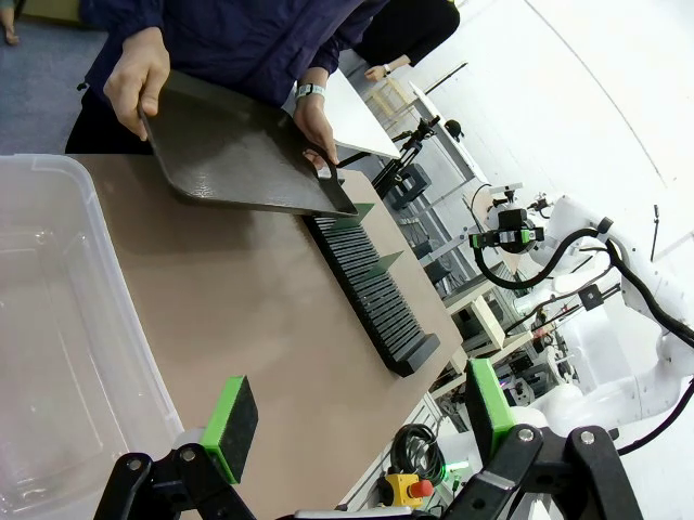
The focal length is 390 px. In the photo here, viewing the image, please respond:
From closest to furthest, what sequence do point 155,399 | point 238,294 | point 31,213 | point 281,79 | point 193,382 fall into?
point 155,399 → point 31,213 → point 193,382 → point 238,294 → point 281,79

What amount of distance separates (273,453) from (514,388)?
2567 mm

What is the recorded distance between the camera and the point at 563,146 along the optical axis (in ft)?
9.545

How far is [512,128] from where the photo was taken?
121.35 inches

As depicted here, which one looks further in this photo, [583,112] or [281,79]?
[583,112]

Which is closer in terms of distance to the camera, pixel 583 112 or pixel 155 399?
pixel 155 399

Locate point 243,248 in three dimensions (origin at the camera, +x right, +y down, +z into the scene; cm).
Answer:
(-16.6, -2.8, 61.7)

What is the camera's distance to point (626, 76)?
8.179ft

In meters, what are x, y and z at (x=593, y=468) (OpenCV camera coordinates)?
(0.060, 0.049, 0.073)

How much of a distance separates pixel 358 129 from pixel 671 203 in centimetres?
290.4

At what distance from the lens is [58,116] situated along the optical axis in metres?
1.383

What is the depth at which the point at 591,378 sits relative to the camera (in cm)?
262.7

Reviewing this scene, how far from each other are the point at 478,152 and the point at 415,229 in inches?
35.99

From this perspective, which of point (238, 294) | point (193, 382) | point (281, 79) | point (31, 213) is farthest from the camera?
point (281, 79)

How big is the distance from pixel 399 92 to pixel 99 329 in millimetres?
3385

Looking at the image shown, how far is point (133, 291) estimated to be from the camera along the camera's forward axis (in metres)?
0.426

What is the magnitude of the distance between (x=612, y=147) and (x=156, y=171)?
3.448 m

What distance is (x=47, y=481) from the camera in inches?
9.49

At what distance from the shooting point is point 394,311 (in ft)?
2.760

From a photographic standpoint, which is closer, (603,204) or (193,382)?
(193,382)

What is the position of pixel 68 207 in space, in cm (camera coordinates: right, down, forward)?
(-29.4, -6.2, 34.0)

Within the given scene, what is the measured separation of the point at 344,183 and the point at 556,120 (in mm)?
2792

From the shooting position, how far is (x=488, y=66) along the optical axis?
120.38 inches
